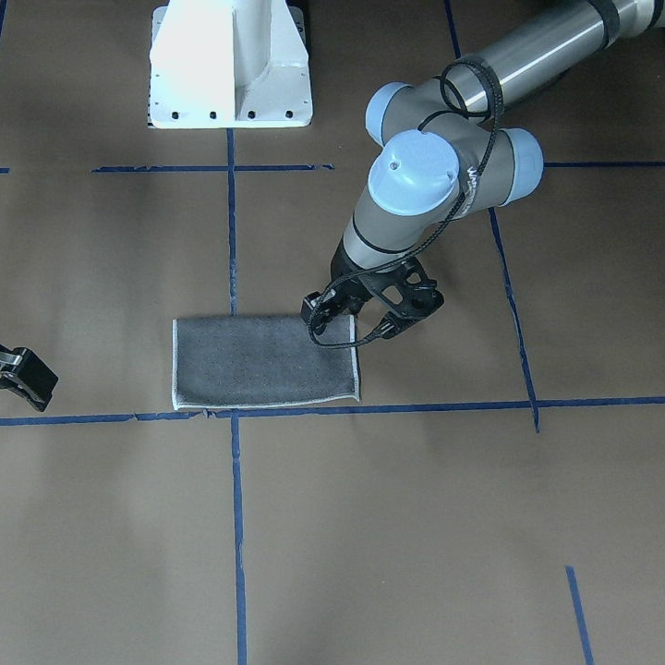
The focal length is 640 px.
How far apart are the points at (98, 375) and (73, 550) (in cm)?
22.2
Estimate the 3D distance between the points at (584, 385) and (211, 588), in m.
0.562
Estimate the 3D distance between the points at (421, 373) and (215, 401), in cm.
28.3
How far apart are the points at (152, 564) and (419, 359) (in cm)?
43.6
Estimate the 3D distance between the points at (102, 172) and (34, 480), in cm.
47.2
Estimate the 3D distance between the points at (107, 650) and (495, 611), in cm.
45.0
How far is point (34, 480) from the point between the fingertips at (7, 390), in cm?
17.2
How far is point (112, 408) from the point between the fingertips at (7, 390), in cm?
18.0
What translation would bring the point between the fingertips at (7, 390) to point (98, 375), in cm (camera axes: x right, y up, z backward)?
4.4, 0.5, -18.0
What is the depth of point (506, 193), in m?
0.654
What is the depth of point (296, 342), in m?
0.871
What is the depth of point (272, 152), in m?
1.011
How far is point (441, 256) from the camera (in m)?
0.949
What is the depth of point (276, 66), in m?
1.064
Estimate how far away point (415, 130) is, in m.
0.609
